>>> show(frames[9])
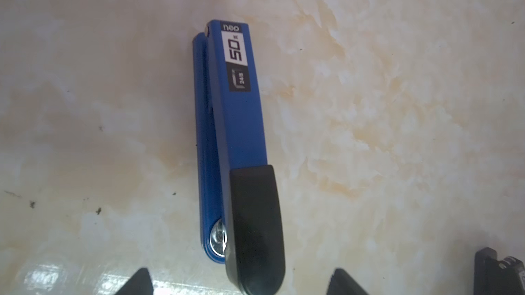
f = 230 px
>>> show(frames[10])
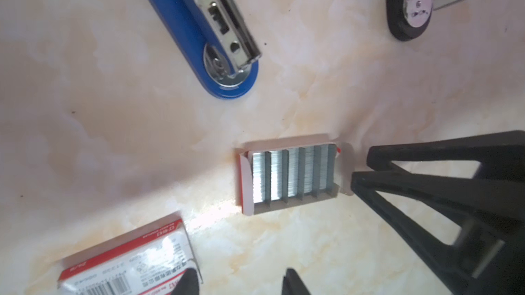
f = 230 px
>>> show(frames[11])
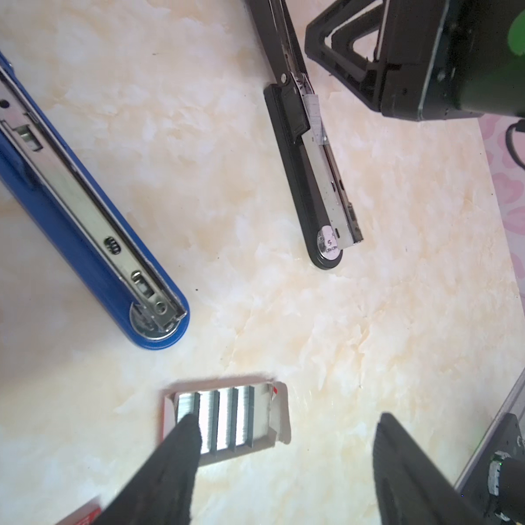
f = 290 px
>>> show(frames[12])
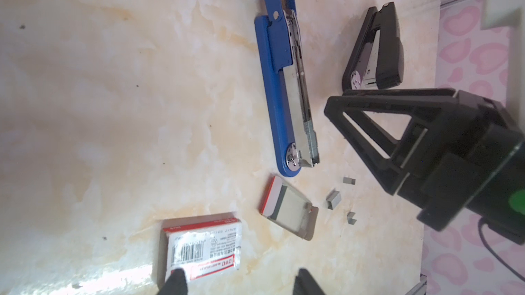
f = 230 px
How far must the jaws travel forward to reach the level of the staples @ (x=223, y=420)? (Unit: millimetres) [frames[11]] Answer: 68
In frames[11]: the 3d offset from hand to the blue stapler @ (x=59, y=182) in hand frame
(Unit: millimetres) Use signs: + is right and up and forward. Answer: (-105, 57, 79)
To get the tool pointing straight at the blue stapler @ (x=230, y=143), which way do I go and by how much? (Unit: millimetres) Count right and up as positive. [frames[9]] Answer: (-3, 35)
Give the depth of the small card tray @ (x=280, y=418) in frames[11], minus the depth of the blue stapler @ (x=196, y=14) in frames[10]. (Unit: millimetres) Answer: 103
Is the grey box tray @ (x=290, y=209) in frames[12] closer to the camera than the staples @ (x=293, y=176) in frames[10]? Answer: no
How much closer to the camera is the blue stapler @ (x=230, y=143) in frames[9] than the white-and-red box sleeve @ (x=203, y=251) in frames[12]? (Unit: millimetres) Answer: 55
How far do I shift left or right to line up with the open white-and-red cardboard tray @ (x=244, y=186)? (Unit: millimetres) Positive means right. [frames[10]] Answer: 5
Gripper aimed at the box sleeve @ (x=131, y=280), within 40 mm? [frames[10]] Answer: no
